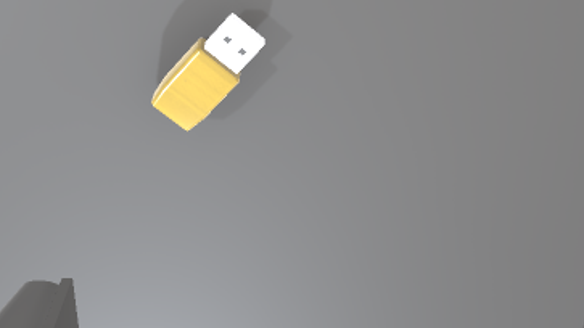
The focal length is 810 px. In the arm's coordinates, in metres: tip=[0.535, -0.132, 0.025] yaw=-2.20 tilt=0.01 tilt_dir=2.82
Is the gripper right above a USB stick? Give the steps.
USB stick: pixel (206, 73)
Going straight down, the gripper lands at: (310, 71)
Error right in the picture: about -0.029 m
Error up in the picture: about 0.004 m
Picture right, in the arm's axes = (cos(yaw), sin(yaw)) = (cos(-2.20), sin(-2.20)) = (-0.589, -0.808)
Picture up, in the arm's axes = (-sin(yaw), cos(yaw)) = (0.808, -0.589)
Move = error right * picture right + error up * picture up = -0.029 * (-0.589, -0.808) + 0.004 * (0.808, -0.589) = (0.020, 0.021) m
Target = tip + move = (0.535, -0.132) + (0.020, 0.021) = (0.555, -0.111) m
Distance to move = sqrt(0.020^2 + 0.021^2) = 0.029 m
Lined up (within 0.02 m)? 0.029 >= 0.02, so no
